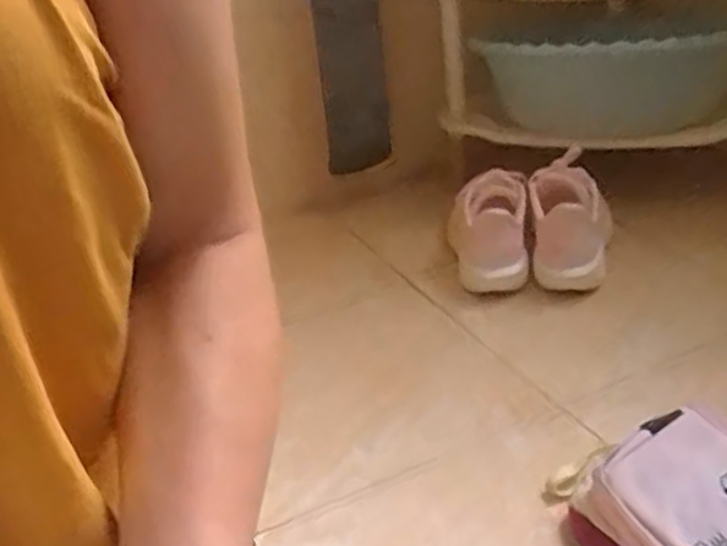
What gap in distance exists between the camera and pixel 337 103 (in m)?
1.124

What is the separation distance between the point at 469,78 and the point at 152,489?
882 mm

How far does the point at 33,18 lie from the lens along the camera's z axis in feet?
0.664

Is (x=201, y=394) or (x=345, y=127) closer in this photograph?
(x=201, y=394)

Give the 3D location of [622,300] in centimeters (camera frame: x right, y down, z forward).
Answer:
(32.5, 3.5, 95.3)

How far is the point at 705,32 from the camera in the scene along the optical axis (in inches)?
37.63

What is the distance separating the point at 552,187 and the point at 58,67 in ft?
2.375

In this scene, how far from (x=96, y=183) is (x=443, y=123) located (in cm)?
89.8

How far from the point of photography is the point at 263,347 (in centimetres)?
33.2

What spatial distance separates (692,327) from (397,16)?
573 millimetres

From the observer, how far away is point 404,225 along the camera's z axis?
1095 millimetres

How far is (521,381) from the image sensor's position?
0.747m

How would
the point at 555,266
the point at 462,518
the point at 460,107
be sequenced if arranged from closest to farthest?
the point at 462,518 < the point at 555,266 < the point at 460,107

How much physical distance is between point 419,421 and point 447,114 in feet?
1.766

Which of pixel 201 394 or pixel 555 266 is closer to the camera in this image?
pixel 201 394

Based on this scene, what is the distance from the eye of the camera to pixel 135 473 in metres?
0.315

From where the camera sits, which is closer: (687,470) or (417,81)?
(687,470)

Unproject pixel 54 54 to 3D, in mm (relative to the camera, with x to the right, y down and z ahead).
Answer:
(-85, -60, 210)

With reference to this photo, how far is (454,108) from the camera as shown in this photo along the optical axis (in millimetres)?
1089

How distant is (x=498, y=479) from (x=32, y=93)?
511 millimetres

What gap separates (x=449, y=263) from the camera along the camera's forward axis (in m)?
1.005

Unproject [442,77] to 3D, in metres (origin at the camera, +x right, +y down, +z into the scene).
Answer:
(0.113, -0.279, 1.085)

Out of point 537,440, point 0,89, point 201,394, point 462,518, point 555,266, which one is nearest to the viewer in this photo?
point 0,89
